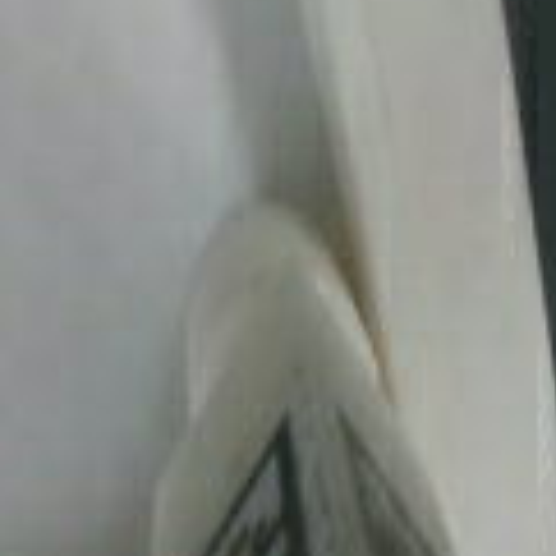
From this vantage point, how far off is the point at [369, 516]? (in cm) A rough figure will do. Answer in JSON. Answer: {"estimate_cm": 8}
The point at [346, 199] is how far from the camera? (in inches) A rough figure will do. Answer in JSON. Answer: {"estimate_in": 5}
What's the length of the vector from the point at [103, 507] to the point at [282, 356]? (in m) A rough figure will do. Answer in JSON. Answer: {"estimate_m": 0.06}
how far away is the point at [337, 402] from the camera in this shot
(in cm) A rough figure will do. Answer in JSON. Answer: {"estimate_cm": 9}
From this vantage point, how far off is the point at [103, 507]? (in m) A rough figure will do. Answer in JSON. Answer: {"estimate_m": 0.15}
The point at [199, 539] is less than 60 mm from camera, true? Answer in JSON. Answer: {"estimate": false}
